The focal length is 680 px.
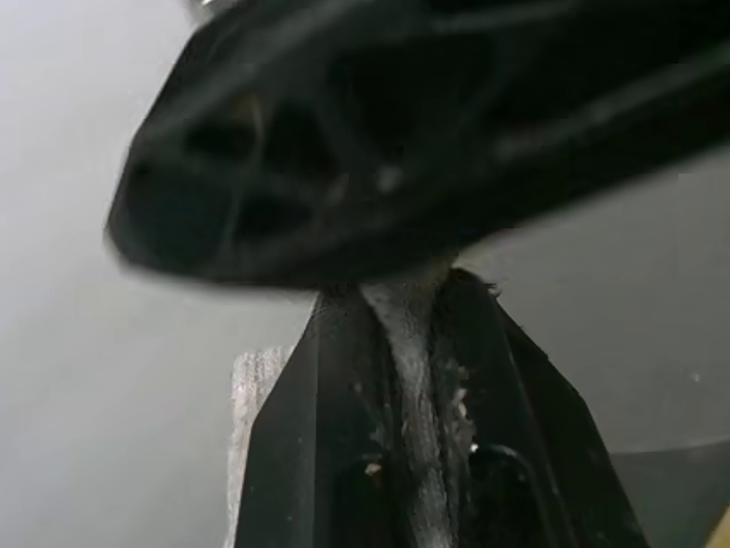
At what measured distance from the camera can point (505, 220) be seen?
66 mm

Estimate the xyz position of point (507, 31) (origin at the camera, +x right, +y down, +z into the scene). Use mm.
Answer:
(12, -21, 57)

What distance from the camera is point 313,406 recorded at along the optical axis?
0.071 metres

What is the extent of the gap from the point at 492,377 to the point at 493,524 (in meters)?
0.015

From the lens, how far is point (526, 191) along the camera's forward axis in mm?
64

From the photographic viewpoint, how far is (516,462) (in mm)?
64

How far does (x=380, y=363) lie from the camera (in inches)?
3.04

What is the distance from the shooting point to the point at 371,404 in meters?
0.072

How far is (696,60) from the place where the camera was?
0.058 metres

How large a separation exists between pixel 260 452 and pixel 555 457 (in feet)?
0.095

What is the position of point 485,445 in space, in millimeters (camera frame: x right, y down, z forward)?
(12, 16, 65)

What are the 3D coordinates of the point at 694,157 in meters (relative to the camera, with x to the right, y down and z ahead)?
(0.030, -0.011, 0.062)

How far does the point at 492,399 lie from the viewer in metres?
0.069

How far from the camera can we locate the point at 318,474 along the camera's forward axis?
6.4 centimetres

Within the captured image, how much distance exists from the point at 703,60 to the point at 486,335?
0.035 meters

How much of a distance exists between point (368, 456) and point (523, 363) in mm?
20

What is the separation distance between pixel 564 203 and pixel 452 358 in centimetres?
2.1
